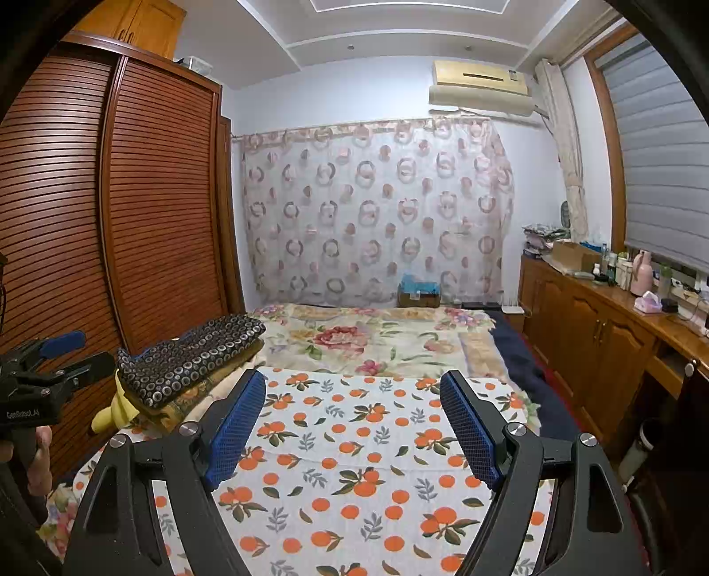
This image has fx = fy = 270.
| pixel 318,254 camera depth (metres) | 2.3 |
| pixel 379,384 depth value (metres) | 0.5 |
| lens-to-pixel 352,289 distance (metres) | 2.4 |
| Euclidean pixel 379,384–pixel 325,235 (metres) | 1.9 |
